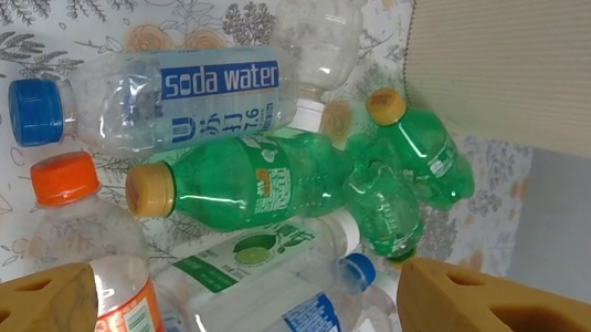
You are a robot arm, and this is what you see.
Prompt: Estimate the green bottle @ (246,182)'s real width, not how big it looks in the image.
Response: Roughly 2.1 inches.

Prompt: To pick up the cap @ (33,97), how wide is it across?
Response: About 1.0 inches across.

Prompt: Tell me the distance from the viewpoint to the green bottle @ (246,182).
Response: 10.1 inches or so.

